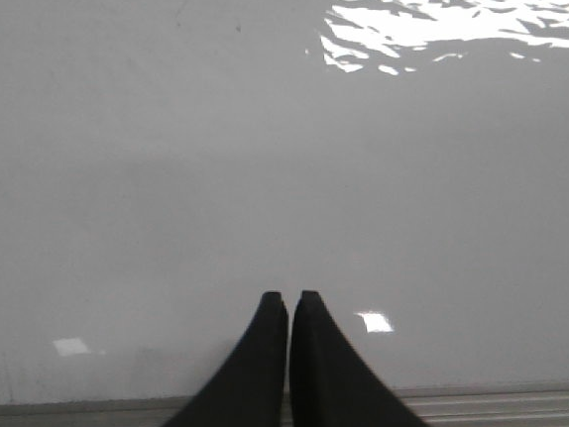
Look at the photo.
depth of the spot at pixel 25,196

Looking through the camera, the spot at pixel 25,196 is about 0.148m away.

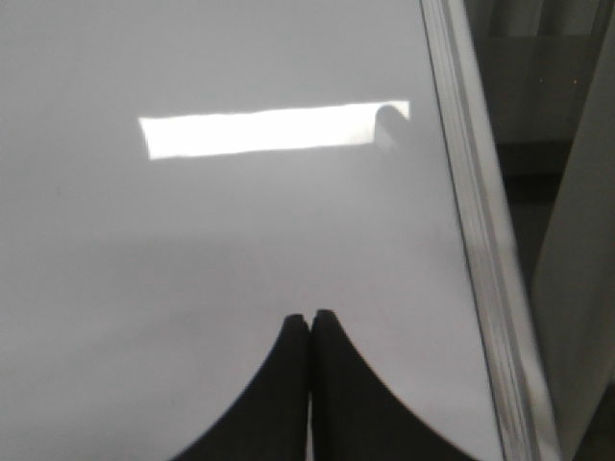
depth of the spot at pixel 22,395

Looking through the camera, the spot at pixel 22,395 is about 0.181m away.

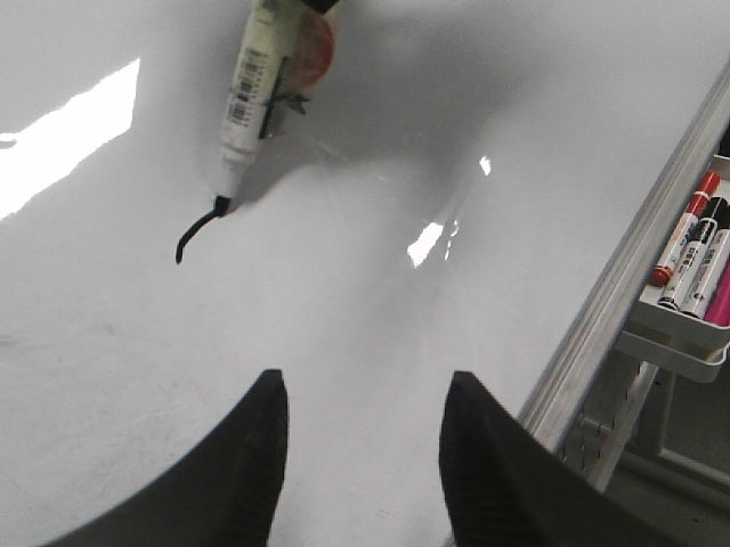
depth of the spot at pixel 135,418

Looking through the camera, the spot at pixel 135,418 is about 0.166m away.

